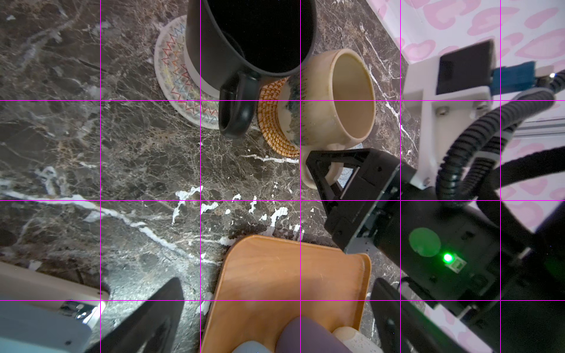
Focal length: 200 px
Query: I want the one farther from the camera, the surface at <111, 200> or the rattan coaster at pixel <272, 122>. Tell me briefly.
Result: The rattan coaster at pixel <272, 122>, I'd say.
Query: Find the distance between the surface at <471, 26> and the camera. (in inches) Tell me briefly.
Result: It's roughly 15.1 inches from the lens.
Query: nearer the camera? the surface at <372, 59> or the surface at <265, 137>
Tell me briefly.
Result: The surface at <265, 137>, I think.
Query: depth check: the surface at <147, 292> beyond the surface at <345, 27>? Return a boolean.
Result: False
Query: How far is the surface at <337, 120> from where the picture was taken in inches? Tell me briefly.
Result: Somewhere near 7.1 inches.
